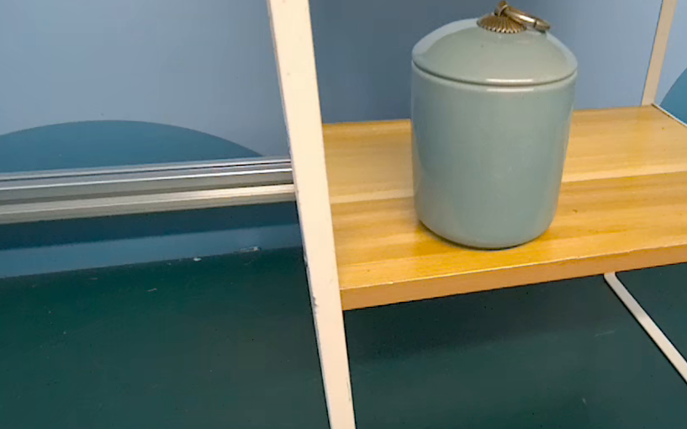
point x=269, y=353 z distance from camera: 0.441 metres.
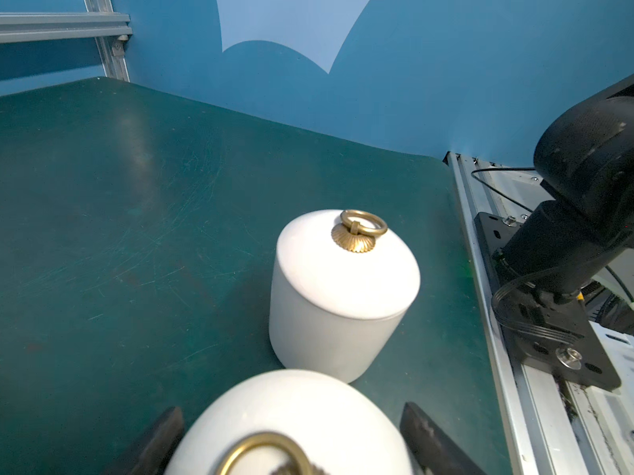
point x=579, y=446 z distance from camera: 0.176 metres.
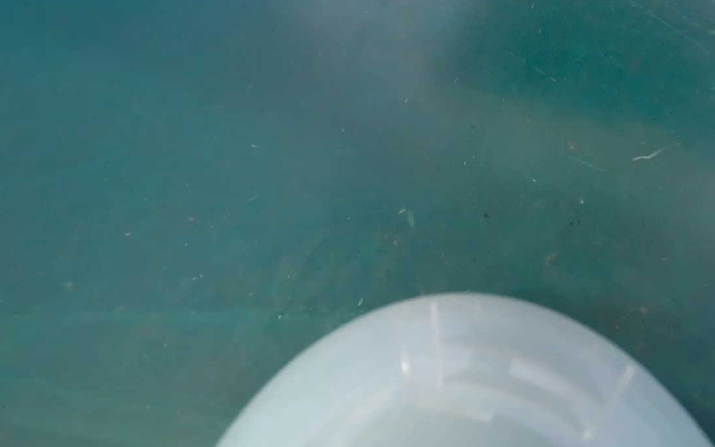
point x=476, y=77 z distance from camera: 0.208 metres.
